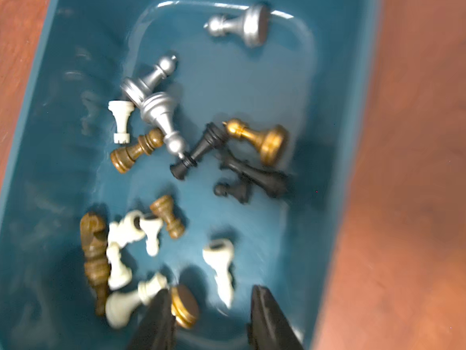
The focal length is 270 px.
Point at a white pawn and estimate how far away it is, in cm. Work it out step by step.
Pixel: (122, 303)
Opposite edges: (107, 320), (158, 272)
Apparent size = sqrt((158 - 107)^2 + (320 - 272)^2) = 70 px
Physical size: about 4.6 cm
Distance = focal length * physical size / apparent size = 270 * 4.6 / 70 = 17.7 cm
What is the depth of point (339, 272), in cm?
16.9
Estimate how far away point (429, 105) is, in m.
0.17
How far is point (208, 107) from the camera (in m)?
0.19
